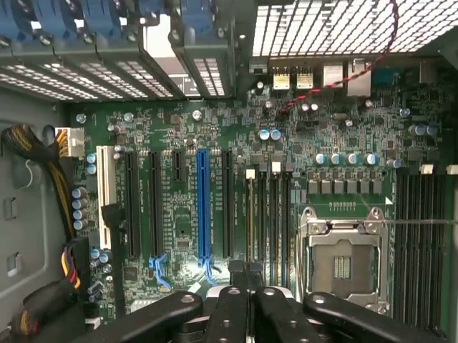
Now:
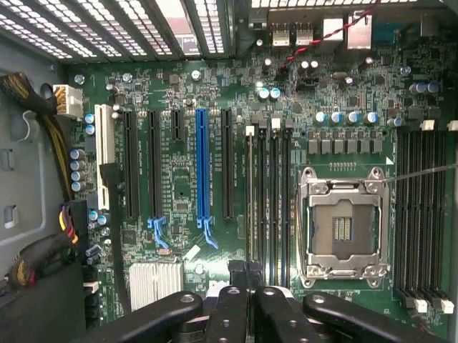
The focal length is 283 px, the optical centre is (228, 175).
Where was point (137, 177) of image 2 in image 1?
[139, 215]
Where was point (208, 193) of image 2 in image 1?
[209, 231]
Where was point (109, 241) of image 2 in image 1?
[110, 278]
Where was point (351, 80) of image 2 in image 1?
[350, 123]
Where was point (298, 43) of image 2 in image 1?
[298, 86]
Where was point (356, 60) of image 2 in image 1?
[356, 101]
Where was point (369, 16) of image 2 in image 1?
[369, 64]
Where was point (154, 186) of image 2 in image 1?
[155, 225]
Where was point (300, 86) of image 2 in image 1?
[300, 128]
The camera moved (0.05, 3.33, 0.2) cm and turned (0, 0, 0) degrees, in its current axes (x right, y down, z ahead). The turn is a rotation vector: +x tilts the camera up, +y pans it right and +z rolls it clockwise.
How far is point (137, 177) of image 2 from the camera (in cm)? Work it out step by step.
Same point in image 1: (139, 215)
Lens distortion: small
Without the rotation = (139, 215) rotated by (0, 0, 0) degrees = (139, 215)
Disparity in y = 215 - 177 = 38 px
Pixels from centre = 215 - 175 = 40 px
Depth = (focal length × move down - pixels from centre × move ahead) / disparity = (283 × 3.33 - 40 × 0.2) / 38 = (942.39 - 8) / 38 = 934.39 / 38 = 24.6 cm
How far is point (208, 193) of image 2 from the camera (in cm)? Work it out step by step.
Same point in image 1: (209, 231)
Lens distortion: small
Without the rotation = (209, 231) rotated by (0, 0, 0) degrees = (209, 231)
Disparity in y = 231 - 193 = 38 px
Pixels from centre = 231 - 175 = 56 px
Depth = (focal length × move down - pixels from centre × move ahead) / disparity = (283 × 3.33 - 56 × 0.2) / 38 = (942.39 - 11.2) / 38 = 931.19 / 38 = 24.5 cm
